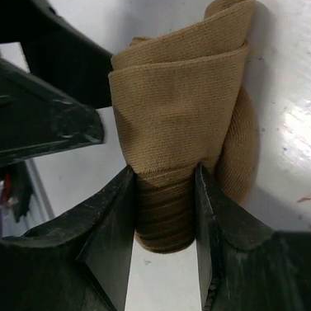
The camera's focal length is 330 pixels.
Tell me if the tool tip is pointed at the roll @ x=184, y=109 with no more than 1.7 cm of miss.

No

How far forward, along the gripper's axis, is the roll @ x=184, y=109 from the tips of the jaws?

0.007 m

